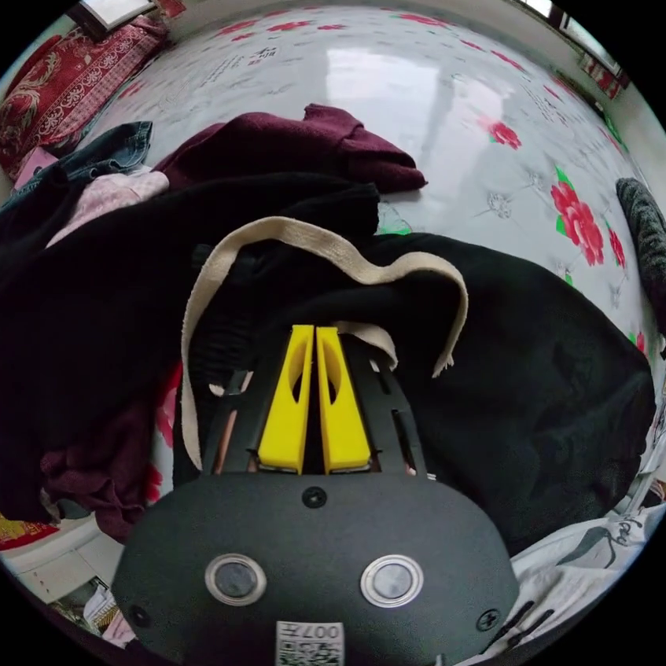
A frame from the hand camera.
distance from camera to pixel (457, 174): 209 mm
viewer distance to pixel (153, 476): 212 mm
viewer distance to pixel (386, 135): 217 mm
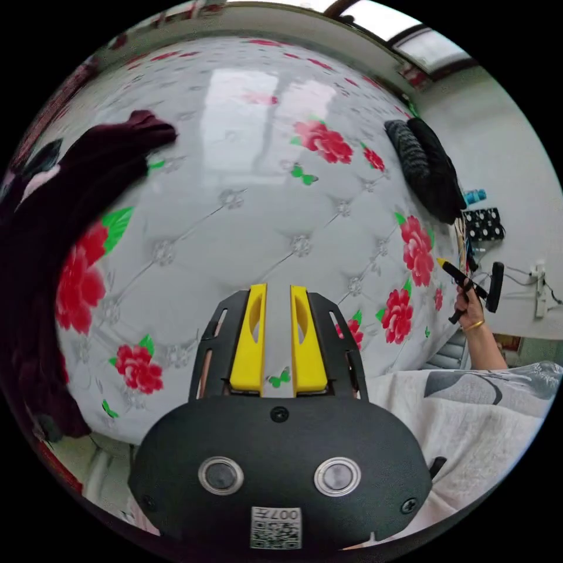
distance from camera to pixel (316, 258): 278 mm
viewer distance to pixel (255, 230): 246 mm
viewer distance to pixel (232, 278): 235 mm
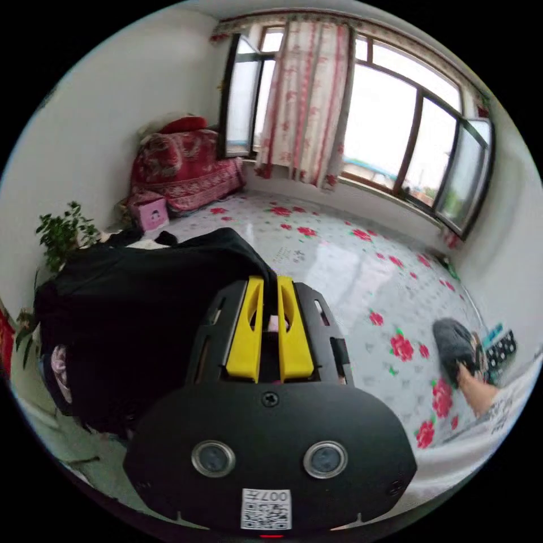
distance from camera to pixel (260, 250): 890 mm
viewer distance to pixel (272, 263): 819 mm
